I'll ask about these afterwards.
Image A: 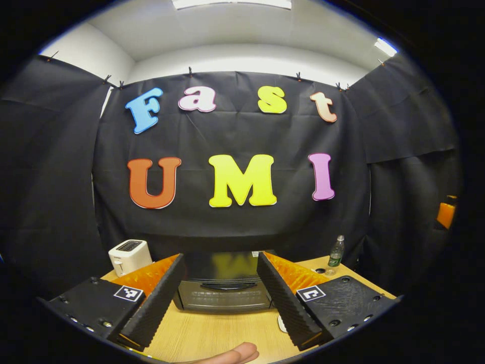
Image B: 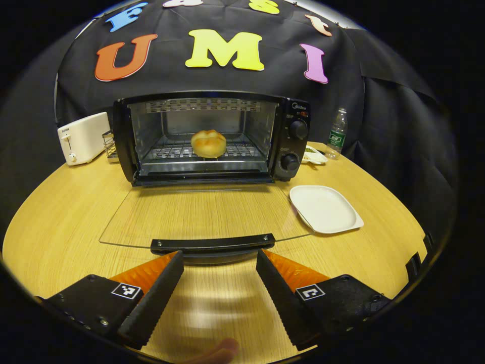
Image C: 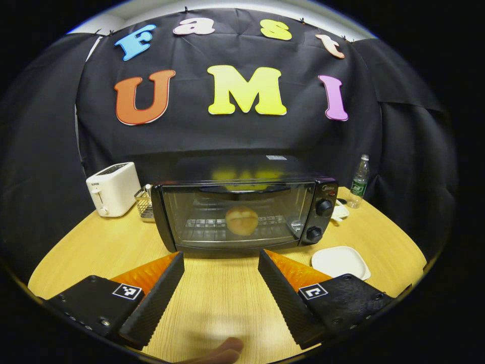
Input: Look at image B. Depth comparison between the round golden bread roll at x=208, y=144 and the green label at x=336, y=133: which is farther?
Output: the green label
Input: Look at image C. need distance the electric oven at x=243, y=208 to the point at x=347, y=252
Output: about 281 millimeters
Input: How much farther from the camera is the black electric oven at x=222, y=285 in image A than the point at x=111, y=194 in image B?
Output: 60 millimeters
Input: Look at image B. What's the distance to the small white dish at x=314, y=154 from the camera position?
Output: about 453 millimeters
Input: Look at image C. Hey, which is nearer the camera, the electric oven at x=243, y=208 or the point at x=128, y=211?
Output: the electric oven at x=243, y=208
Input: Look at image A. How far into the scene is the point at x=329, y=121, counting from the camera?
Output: about 906 millimeters
